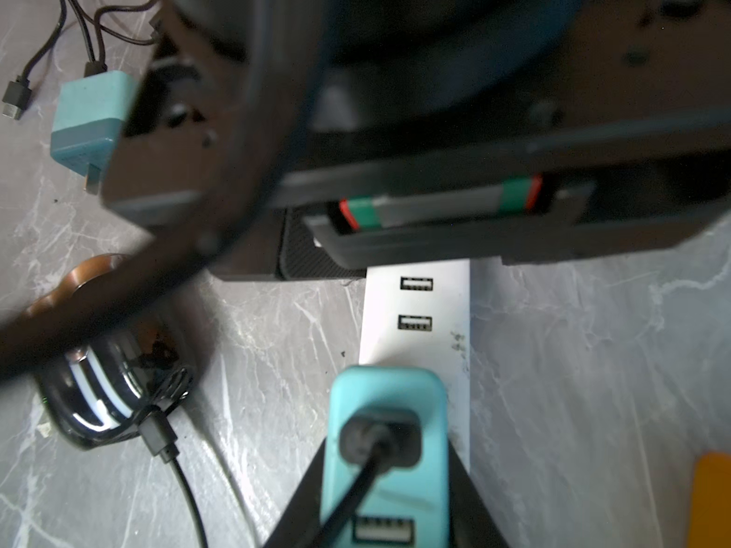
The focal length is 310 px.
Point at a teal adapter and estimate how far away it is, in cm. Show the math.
Location: (95, 98)
Edges: (69, 168), (105, 72)
Size in the image = sqrt((105 - 69)^2 + (168 - 72)^2) = 103 px
Actual size ≈ 5.2 cm
Depth = focal length * actual size / size in the image = 310 * 5.2 / 103 = 15.7 cm
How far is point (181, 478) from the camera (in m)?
0.135
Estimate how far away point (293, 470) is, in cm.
13.2
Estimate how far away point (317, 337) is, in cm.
14.5
